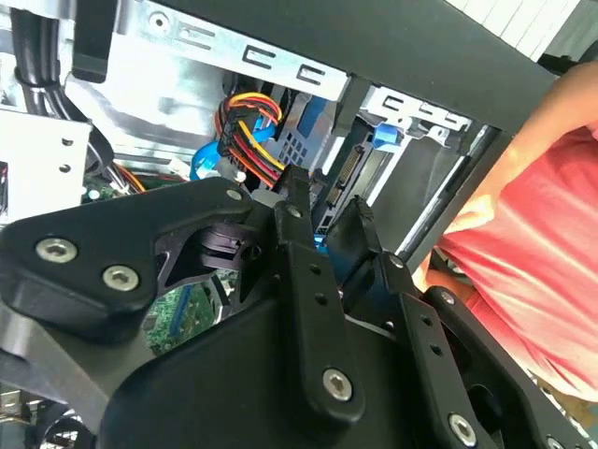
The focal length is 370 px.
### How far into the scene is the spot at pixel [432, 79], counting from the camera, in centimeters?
16.1 cm.

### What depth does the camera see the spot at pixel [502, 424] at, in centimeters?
8.7 cm.

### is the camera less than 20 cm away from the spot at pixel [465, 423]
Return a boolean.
True

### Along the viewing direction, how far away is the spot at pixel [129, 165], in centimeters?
30.3 cm.

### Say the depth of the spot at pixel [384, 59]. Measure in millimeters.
144 mm.

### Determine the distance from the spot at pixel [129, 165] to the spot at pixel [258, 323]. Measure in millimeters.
269 mm.

